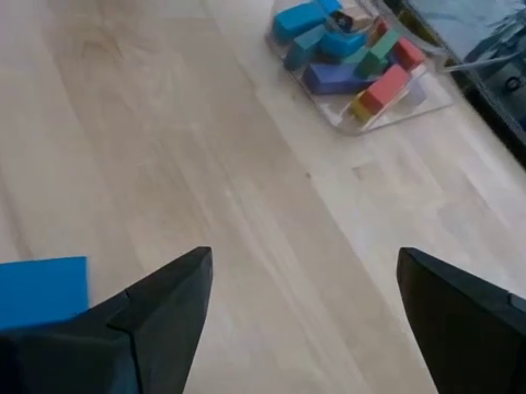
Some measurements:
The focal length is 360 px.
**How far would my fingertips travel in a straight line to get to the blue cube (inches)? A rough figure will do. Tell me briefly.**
About 5 inches.

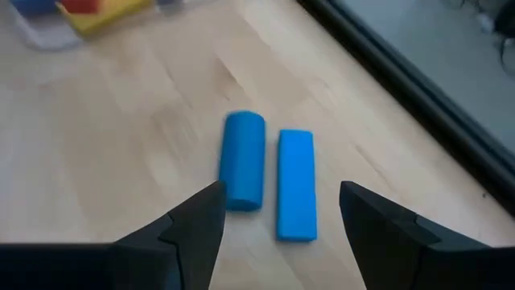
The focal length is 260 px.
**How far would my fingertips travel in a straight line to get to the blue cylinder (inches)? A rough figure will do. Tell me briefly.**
About 2 inches.

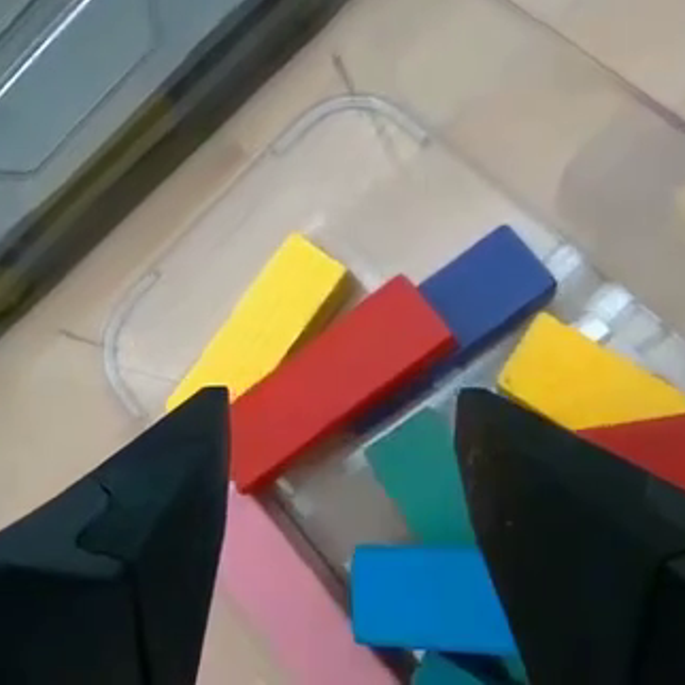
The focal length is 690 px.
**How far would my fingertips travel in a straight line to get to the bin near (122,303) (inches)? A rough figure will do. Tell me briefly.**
About 7 inches.

